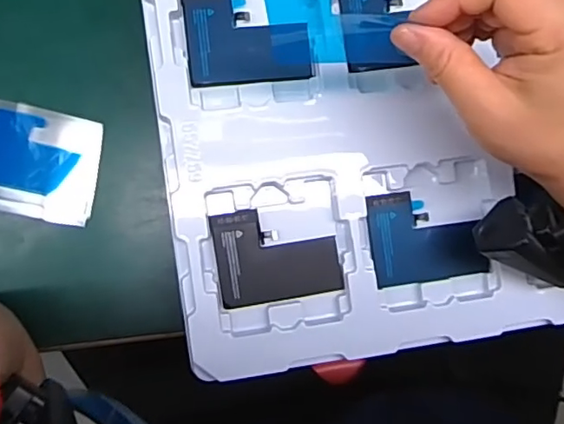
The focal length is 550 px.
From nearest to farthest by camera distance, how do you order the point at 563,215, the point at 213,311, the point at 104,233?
the point at 563,215 → the point at 213,311 → the point at 104,233

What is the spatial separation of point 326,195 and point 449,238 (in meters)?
0.086

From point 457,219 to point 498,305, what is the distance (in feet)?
0.199

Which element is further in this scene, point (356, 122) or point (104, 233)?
point (104, 233)

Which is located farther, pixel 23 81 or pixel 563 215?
pixel 23 81

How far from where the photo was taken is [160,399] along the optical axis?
1.990 ft

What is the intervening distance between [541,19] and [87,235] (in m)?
0.323

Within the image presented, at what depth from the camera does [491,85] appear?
250 mm

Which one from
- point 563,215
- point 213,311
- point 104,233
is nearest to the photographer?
point 563,215

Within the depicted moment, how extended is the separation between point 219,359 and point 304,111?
0.160 meters

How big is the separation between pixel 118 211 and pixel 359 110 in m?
0.195

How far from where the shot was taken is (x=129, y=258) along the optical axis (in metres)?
0.416

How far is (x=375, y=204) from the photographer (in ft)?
1.146

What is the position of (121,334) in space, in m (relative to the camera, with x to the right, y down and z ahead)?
(-0.122, 0.093, 0.417)

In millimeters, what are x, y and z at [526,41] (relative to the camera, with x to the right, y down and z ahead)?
(104, -73, 234)

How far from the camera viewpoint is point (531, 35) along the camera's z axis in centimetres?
23.0

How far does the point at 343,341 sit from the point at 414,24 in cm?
18.8

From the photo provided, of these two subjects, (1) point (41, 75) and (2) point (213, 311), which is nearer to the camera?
(2) point (213, 311)

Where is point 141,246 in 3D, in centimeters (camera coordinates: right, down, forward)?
(-10.7, 2.6, 41.9)

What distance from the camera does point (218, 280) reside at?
0.337m

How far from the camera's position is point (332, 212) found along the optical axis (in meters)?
0.350

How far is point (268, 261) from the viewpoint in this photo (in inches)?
13.50

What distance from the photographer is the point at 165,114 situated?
1.083 ft
